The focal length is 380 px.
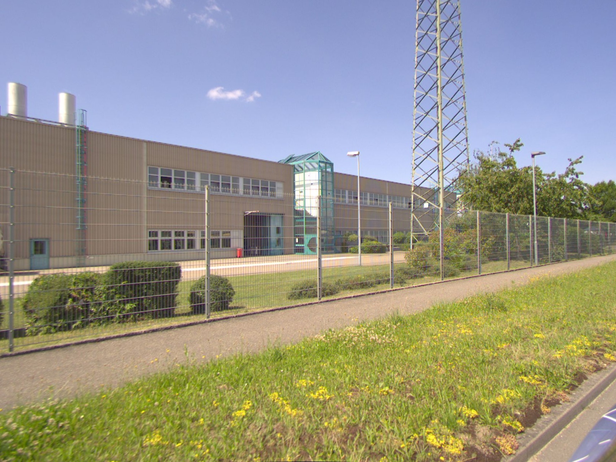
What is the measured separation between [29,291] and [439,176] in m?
27.8

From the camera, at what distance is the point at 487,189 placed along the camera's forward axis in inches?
813

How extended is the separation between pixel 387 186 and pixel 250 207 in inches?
1053

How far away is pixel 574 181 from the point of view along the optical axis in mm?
23761

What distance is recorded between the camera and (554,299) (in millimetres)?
7285

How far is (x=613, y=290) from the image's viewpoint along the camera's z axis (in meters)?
8.46

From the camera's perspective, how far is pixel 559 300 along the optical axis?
24.5 ft

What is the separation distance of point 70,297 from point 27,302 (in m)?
0.85

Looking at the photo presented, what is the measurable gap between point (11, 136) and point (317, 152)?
95.1ft

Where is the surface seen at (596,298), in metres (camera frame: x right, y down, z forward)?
(5.60, 1.27, 7.44)

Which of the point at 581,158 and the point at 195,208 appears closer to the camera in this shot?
the point at 581,158

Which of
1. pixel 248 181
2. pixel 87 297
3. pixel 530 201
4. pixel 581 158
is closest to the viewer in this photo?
pixel 87 297

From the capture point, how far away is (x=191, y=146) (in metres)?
35.9

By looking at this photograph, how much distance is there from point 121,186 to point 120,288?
87.3 feet

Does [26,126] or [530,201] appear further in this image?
[26,126]

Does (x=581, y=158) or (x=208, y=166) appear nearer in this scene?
(x=581, y=158)

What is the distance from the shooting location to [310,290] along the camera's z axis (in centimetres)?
1139

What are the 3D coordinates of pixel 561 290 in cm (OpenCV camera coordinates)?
(572, 130, 864)

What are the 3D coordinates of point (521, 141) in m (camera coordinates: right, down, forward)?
(11.86, -4.81, 21.24)

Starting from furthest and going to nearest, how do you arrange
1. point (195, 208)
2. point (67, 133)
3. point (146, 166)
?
point (195, 208)
point (146, 166)
point (67, 133)

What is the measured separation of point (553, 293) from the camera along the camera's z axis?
837cm

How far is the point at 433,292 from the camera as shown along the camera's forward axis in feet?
29.5

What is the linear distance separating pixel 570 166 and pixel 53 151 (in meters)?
34.9
